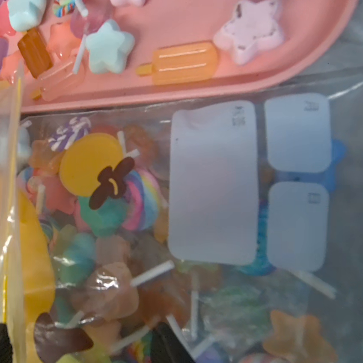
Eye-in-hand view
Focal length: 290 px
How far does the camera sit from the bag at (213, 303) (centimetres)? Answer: About 13.2 centimetres.
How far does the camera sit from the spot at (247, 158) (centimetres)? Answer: About 11.7 centimetres.
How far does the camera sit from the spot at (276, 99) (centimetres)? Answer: About 12.4 centimetres.
